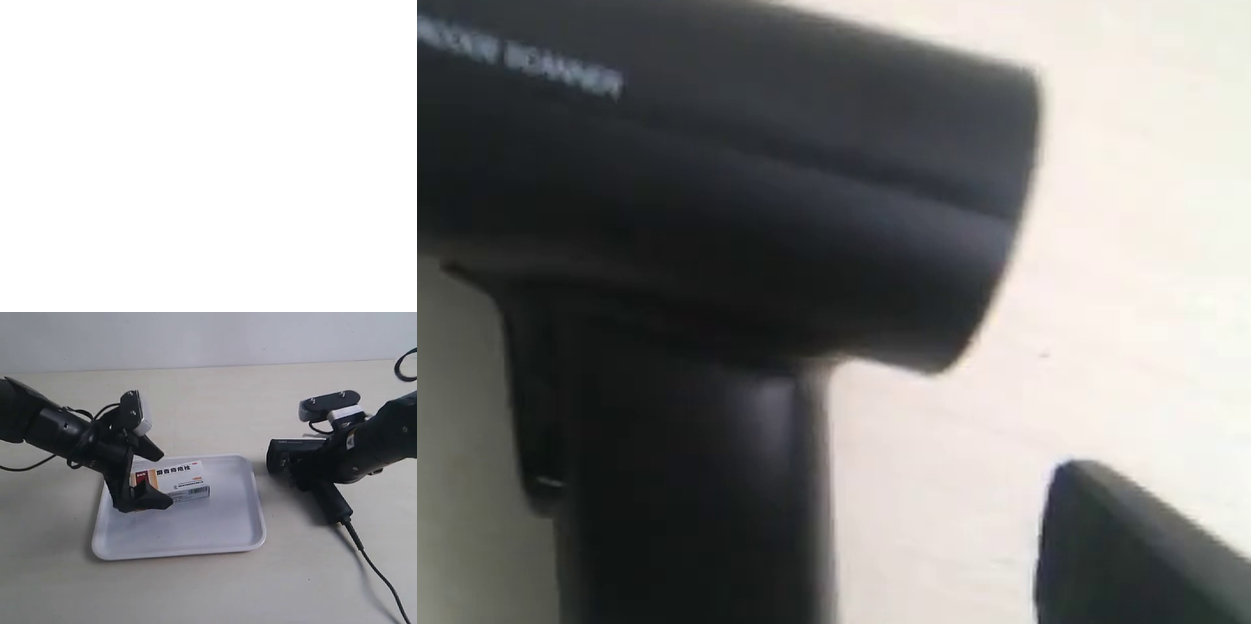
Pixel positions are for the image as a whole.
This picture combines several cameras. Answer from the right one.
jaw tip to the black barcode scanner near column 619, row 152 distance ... 2 inches
